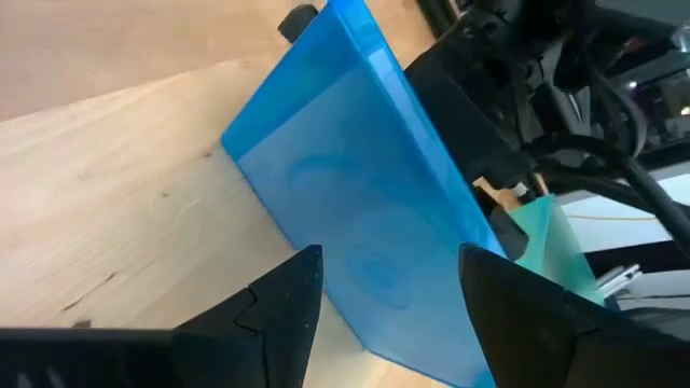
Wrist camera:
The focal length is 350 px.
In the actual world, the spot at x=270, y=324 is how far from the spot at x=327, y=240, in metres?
0.137 metres

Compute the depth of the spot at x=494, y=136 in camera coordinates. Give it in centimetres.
14.4 centimetres

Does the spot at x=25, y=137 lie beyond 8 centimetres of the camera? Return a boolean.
true

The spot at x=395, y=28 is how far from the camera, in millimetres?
416 millimetres

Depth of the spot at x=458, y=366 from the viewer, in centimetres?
19.5 centimetres

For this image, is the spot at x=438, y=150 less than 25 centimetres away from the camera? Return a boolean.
true

